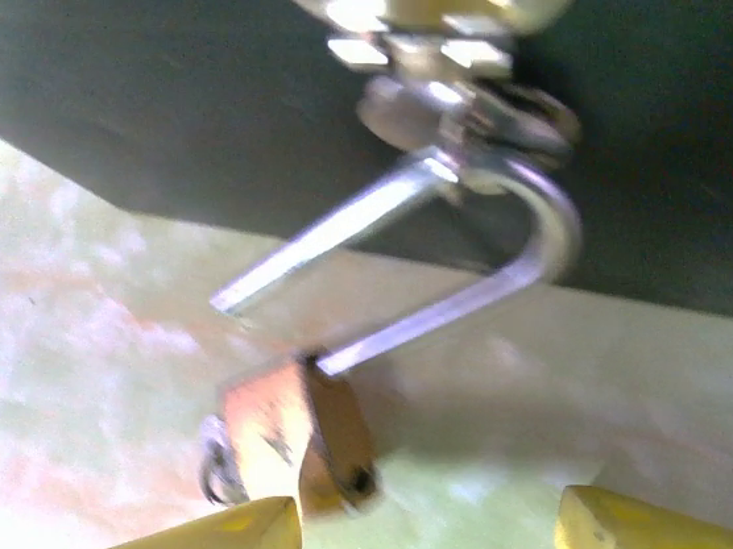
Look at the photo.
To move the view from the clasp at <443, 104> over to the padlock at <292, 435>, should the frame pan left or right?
Left.
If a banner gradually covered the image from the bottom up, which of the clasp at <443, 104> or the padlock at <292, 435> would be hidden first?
The padlock.
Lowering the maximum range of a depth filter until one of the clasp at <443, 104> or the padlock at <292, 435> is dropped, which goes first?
The padlock.
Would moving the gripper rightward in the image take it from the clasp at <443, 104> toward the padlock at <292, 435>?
No.
